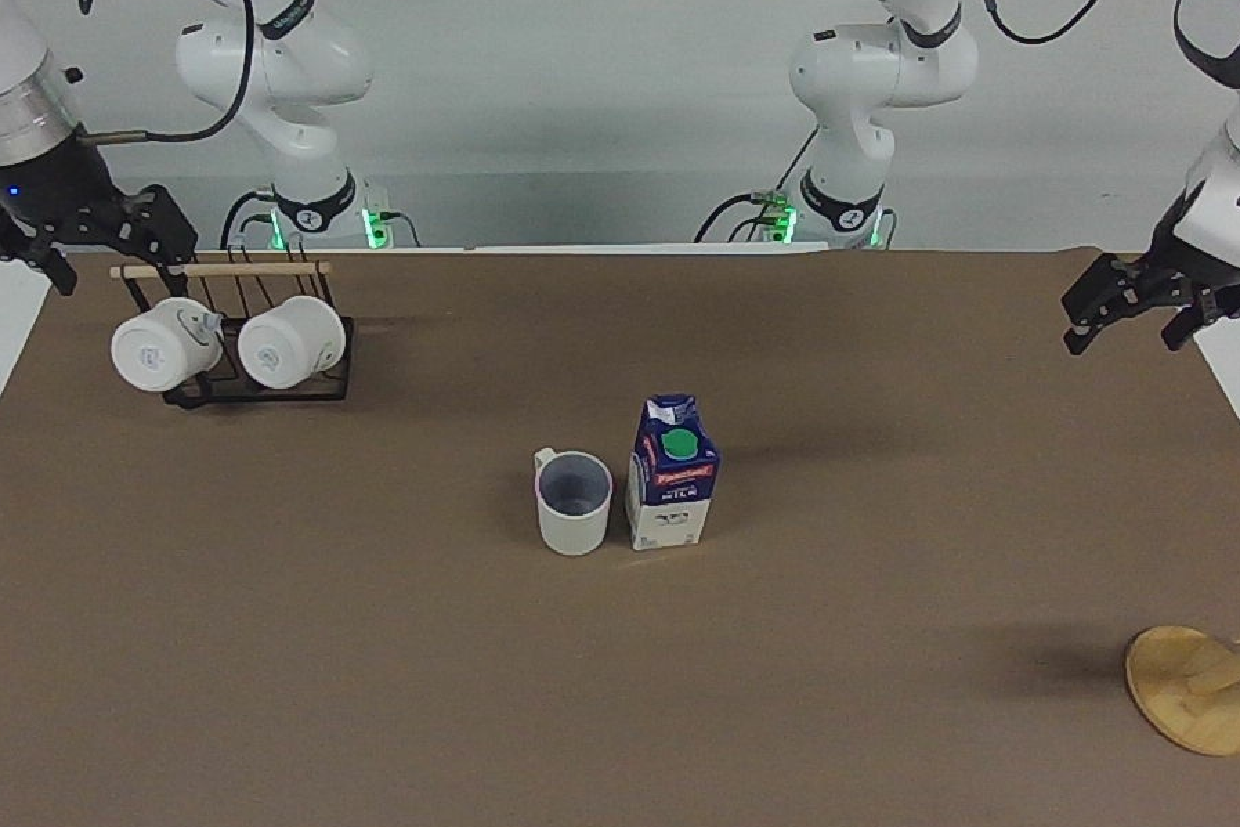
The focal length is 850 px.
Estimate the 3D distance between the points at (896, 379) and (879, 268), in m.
0.21
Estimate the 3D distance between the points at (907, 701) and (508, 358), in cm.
62.7
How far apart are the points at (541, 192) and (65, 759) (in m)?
1.46
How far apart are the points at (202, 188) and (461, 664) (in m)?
1.44
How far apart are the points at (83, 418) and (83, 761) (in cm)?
42.9
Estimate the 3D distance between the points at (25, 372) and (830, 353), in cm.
105.6
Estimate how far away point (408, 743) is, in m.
0.84
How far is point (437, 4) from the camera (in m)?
1.56
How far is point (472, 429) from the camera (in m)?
1.06
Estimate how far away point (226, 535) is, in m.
0.97
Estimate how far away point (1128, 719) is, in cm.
86.9
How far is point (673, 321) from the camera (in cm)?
117.4
